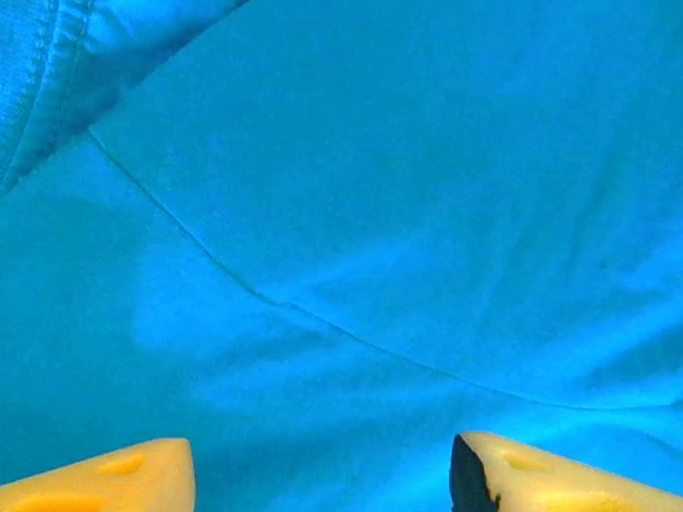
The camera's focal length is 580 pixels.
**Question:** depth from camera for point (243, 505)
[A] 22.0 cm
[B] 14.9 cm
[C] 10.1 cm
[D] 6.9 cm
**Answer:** [B]

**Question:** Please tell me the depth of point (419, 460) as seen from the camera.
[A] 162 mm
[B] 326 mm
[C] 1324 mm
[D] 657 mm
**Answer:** [A]

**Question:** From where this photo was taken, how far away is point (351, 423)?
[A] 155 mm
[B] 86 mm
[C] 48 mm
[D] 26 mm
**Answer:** [A]

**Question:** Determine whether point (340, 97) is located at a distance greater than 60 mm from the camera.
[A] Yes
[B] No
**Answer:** [A]

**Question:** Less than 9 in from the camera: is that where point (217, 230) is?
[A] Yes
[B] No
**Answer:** [A]

